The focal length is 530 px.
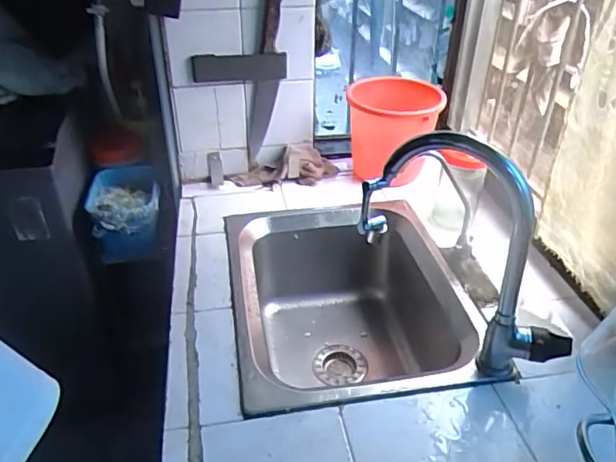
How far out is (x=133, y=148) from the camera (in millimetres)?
1309

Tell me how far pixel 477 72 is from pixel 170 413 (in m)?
0.998

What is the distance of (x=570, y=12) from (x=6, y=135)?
3.786ft

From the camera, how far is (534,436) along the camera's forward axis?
70.6 cm

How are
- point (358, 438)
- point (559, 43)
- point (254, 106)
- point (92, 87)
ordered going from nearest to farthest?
1. point (358, 438)
2. point (559, 43)
3. point (254, 106)
4. point (92, 87)

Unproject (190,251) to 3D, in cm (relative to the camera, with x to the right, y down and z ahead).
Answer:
(-22.5, 3.9, 102.1)

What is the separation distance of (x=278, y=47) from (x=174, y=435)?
741 mm

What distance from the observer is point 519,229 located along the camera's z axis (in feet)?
2.244

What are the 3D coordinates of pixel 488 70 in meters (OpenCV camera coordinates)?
(0.419, -0.373, 1.239)

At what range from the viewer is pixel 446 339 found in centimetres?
111.4

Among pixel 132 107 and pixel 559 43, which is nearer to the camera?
pixel 559 43

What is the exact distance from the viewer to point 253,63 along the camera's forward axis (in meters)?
1.070

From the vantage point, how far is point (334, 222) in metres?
1.095

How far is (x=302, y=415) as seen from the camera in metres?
0.719

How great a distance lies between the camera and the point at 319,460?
666mm

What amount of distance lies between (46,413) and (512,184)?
54.0 centimetres

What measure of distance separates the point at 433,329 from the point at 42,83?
1015 millimetres

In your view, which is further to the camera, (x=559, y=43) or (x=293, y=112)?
(x=293, y=112)

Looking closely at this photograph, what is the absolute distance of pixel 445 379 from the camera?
0.757 metres

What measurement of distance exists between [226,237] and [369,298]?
35.1 cm

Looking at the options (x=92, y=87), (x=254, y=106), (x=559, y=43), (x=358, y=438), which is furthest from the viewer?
(x=92, y=87)

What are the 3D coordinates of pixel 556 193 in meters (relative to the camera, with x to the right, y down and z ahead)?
(0.396, -0.060, 0.852)
